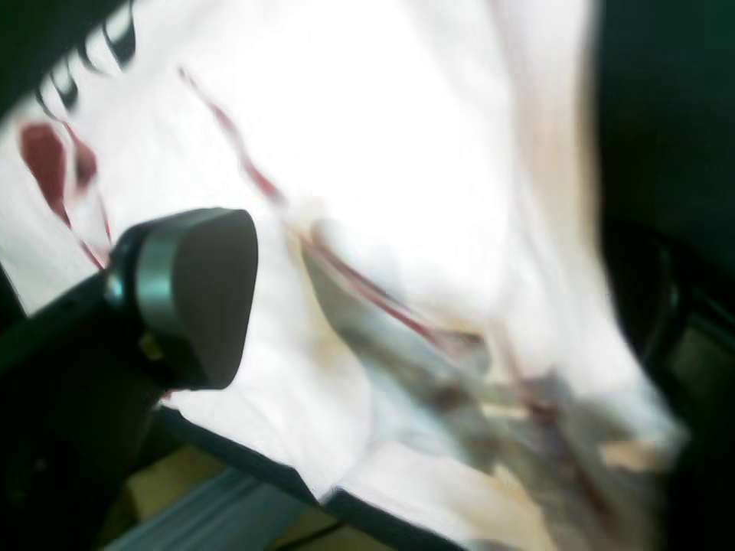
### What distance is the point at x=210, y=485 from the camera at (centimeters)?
Around 37.3 cm.

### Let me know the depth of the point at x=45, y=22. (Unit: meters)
Depth: 0.237 m.

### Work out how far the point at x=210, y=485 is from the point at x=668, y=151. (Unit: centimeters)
Looks like 40.6 cm.

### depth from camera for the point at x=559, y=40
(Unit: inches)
Looks like 3.6 in.

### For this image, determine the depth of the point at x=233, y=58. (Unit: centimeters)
It's roughly 15.7 cm from the lens.

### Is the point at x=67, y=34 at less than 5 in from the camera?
No.

